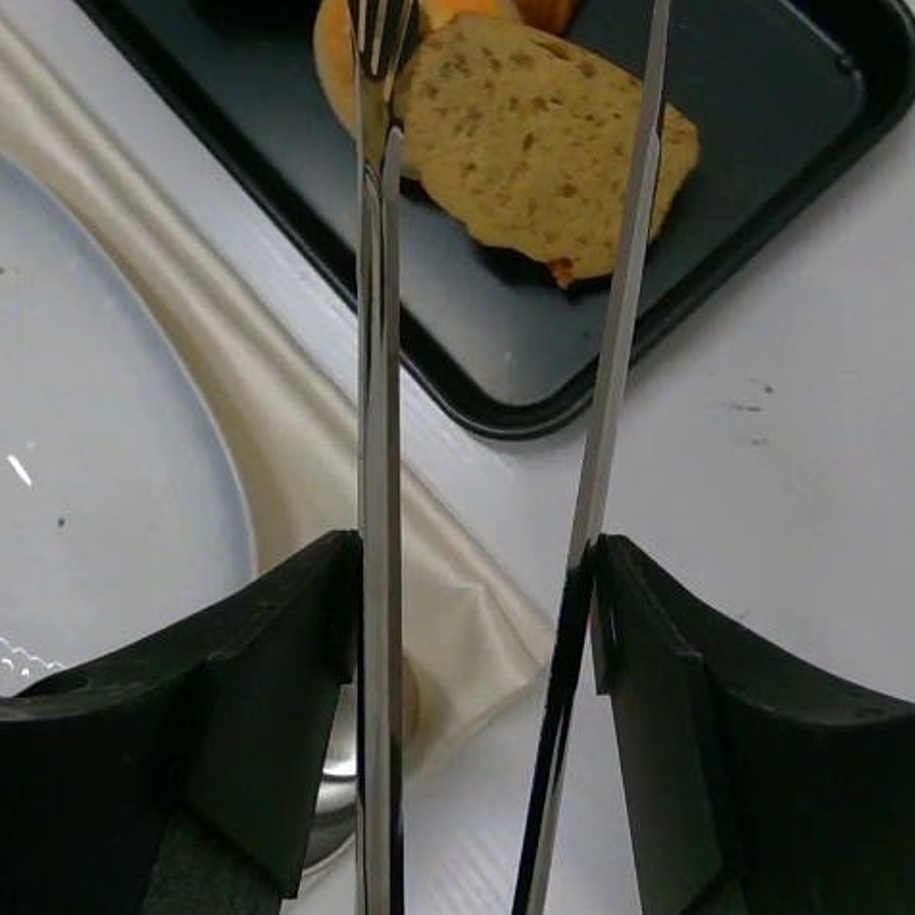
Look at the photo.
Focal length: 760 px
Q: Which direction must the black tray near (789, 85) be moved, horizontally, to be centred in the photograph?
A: left
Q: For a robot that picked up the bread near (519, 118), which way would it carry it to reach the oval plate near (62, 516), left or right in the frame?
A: left
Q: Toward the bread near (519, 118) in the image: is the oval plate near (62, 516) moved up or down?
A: up
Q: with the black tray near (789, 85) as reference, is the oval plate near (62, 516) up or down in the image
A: down
